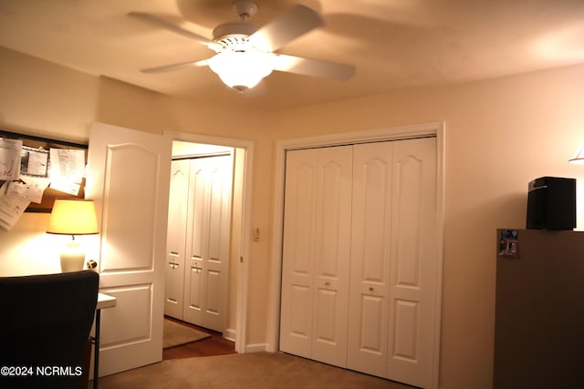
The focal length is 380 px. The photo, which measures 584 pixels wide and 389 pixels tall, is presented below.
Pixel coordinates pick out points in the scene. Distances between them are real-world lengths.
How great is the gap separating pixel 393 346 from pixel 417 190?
4.35 feet

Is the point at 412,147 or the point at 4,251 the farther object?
the point at 412,147

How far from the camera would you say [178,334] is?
4.27 metres

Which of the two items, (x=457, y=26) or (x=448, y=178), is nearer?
(x=457, y=26)

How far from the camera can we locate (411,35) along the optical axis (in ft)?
7.45

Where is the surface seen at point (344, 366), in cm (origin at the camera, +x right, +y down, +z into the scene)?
(47, 156, 345)

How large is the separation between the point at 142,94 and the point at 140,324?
2.05 m

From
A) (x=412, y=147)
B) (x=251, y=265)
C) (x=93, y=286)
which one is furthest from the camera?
(x=251, y=265)

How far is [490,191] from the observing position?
112 inches

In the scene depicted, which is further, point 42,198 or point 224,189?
point 224,189

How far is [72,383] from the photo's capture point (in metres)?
1.79

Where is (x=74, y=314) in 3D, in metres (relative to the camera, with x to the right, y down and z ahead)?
(-1.01, 0.56, 1.77)

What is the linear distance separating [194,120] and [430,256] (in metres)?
2.49

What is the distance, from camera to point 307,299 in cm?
373

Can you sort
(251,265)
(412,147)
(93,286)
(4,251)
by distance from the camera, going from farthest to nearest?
(251,265) > (412,147) > (4,251) > (93,286)

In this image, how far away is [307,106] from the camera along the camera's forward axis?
150 inches

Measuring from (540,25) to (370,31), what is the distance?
35.6 inches

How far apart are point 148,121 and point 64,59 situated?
0.83m

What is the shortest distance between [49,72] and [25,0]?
0.96 metres

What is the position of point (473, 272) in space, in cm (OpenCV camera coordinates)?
(137, 59, 289)

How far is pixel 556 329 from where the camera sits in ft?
7.15

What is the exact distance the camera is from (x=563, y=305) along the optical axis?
217 cm

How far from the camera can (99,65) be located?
2922mm
